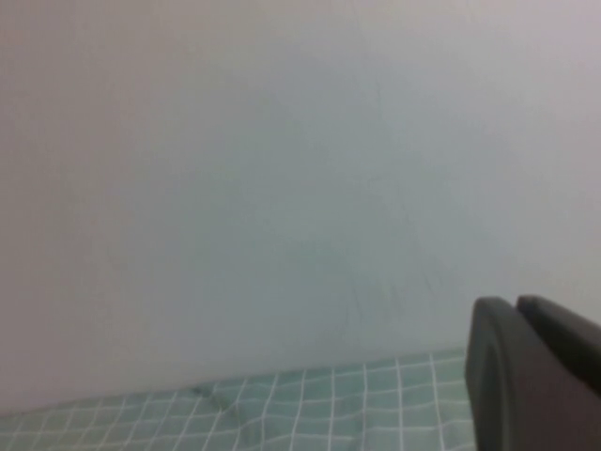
- Straight-line distance, the wall near (x=282, y=188) to the point at (x=452, y=434)? Report lengths in cm. Reply in plain English.
- Straight-line distance, the wall near (x=282, y=188) to the point at (x=452, y=434): 35.6 centimeters.
- Estimate depth: the wall near (x=282, y=188). Report lengths in cm. Use a full sentence.
- Relative to the camera, the wall near (x=282, y=188) sits at a depth of 72.2 centimeters.
- Depth to the point at (x=253, y=216), please. Report lengths in cm. Use a full sentence.
- The depth of the point at (x=253, y=216) is 74.6 centimeters.
- Give me the range from the camera to the point at (x=452, y=434). Report lengths in cm. Use a full sentence.
- By my estimate, the point at (x=452, y=434) is 66.2 centimeters from the camera.
